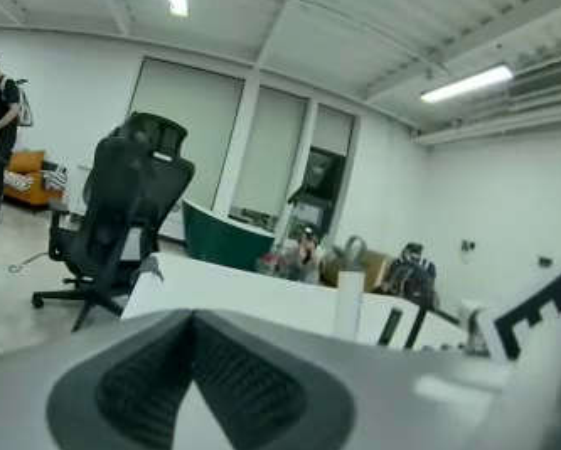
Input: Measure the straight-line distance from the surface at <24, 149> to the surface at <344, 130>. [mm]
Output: 4783 mm.
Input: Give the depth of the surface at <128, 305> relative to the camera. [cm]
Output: 53.6 cm.
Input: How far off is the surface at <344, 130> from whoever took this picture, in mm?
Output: 3888 mm.
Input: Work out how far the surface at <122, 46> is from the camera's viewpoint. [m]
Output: 2.449 m.
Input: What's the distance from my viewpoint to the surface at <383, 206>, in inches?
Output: 162.1 in.
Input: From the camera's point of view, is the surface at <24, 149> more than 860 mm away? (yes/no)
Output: Yes.
